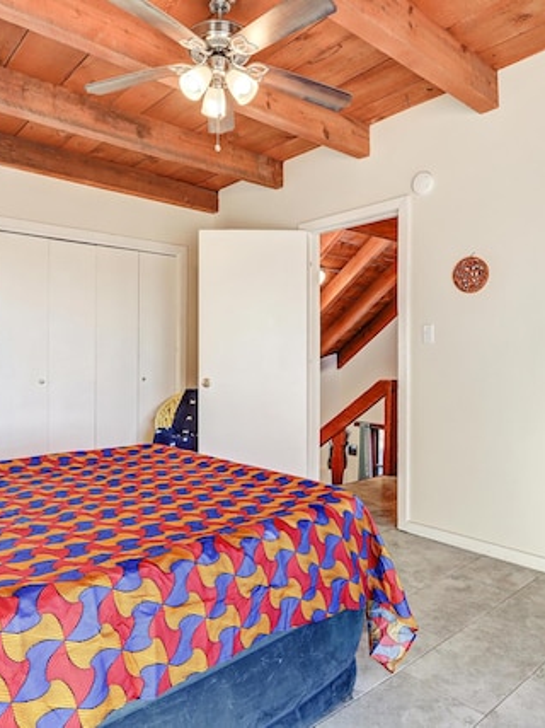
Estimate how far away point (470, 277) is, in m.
2.94
